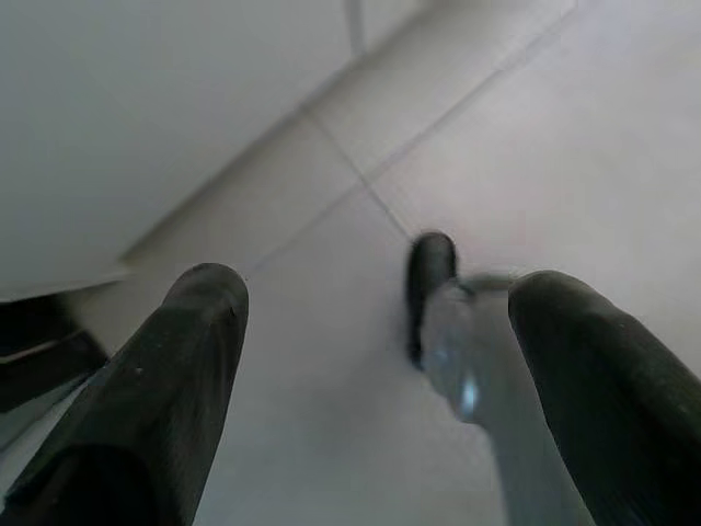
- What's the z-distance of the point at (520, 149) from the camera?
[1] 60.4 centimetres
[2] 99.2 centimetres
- [1] 60.4 centimetres
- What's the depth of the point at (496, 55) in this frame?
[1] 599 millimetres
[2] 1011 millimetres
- [1] 599 millimetres
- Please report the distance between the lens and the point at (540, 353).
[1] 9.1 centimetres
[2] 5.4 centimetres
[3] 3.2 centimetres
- [1] 9.1 centimetres
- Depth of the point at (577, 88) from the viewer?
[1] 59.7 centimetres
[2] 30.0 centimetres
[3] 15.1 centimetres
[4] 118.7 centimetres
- [1] 59.7 centimetres
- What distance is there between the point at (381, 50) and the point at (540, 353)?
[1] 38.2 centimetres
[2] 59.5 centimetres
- [2] 59.5 centimetres
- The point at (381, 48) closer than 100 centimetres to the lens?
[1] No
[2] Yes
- [2] Yes
